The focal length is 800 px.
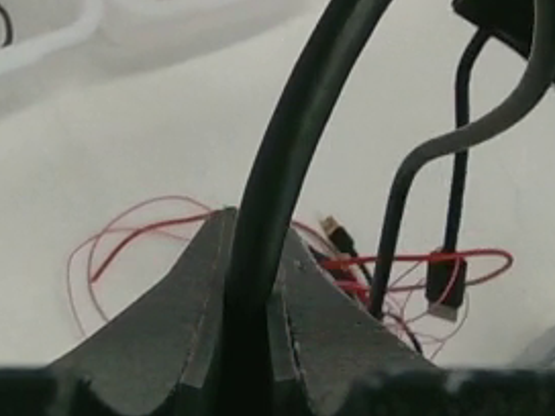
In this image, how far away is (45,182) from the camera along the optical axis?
1.909 ft

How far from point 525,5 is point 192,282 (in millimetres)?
237

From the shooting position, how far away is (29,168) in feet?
1.906

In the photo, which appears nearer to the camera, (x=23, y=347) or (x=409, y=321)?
(x=23, y=347)

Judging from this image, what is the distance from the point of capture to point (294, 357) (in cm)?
8.3

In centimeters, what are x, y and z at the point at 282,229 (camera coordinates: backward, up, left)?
(-10.5, -0.3, -0.1)

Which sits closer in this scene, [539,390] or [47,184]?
[539,390]

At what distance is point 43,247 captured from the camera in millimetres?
562

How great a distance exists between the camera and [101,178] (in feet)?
1.970

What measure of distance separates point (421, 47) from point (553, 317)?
284 mm

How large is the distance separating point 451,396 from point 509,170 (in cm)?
77.0

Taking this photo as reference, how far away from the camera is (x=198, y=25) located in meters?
0.662

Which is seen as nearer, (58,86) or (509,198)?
(58,86)

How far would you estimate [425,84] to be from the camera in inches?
30.56

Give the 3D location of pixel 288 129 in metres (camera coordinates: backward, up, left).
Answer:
(-0.103, 0.010, -0.001)

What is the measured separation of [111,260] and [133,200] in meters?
0.051

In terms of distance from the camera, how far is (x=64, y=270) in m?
0.562

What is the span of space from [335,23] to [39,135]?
524mm

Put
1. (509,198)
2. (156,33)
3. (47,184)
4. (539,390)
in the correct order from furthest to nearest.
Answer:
1. (509,198)
2. (156,33)
3. (47,184)
4. (539,390)

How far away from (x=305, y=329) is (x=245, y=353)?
0.014 m

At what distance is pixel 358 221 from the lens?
2.227 feet

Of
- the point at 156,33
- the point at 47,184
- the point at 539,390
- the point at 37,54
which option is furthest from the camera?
the point at 156,33

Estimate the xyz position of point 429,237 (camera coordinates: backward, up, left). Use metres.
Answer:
(-0.701, -0.024, -0.131)
